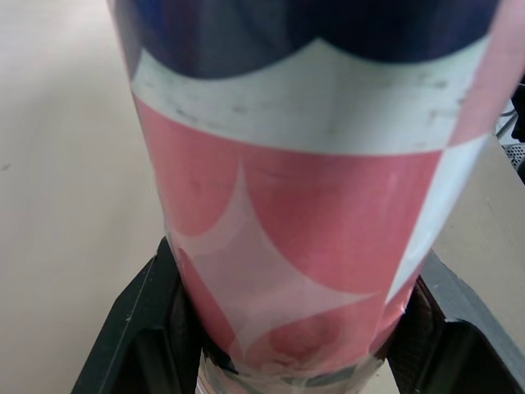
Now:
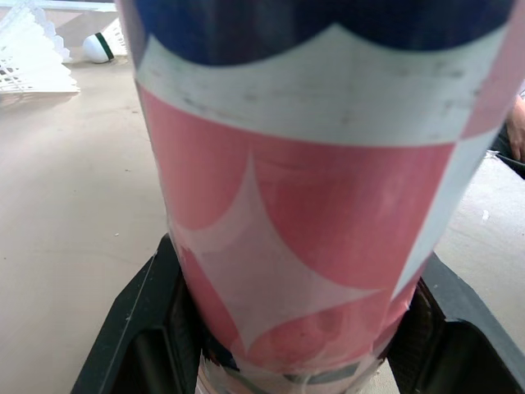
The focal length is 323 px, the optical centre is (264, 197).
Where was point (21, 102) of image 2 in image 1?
out of view
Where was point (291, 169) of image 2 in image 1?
moved
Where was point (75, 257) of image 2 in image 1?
[87, 81]
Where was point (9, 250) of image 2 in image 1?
[44, 79]
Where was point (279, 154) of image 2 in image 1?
moved
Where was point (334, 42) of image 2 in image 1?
moved
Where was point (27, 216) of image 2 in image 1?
[47, 60]
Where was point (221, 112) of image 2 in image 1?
moved
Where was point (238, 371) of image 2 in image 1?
on the gripper
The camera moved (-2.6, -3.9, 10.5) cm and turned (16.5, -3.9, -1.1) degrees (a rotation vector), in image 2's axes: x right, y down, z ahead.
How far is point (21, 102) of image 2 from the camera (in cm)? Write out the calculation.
Match in image 1: out of view, so can't triangulate
Depth by eye ≈ 24.2 cm
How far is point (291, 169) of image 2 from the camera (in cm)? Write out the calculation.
Match in image 1: it moved, so can't triangulate
Depth by eye ≈ 4.8 cm
